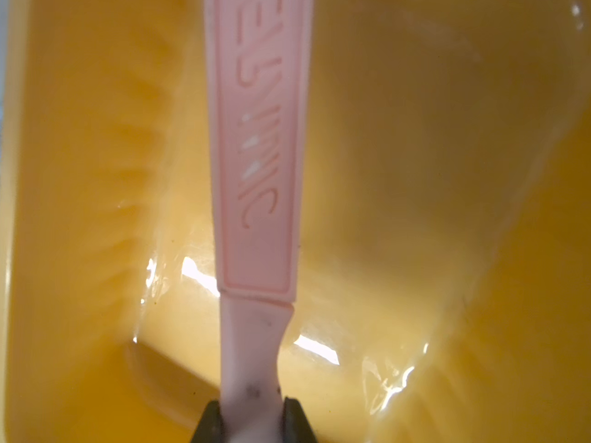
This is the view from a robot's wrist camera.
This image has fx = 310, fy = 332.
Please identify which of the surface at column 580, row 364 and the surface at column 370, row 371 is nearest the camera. surface at column 580, row 364
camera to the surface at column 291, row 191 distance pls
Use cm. 6
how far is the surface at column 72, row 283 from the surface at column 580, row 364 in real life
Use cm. 16
